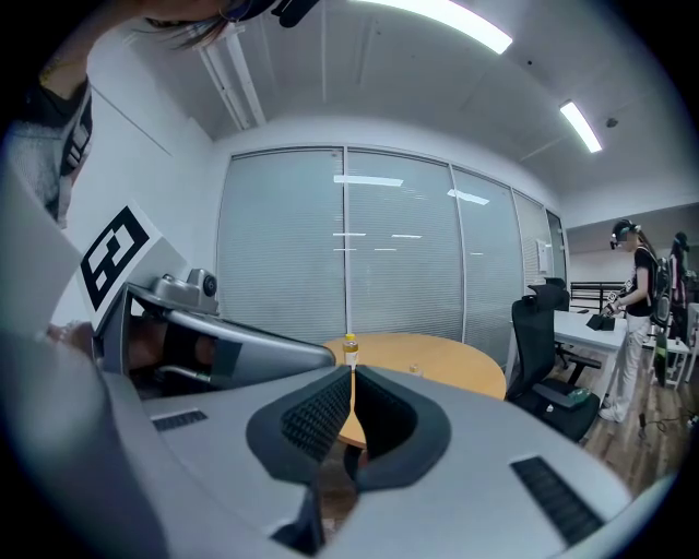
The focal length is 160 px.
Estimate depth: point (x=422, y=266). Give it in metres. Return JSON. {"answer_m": 1.34}
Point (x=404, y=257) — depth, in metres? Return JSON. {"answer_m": 1.32}
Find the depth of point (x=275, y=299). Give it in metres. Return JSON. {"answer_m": 1.20}
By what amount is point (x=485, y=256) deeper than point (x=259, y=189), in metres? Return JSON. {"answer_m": 0.24}
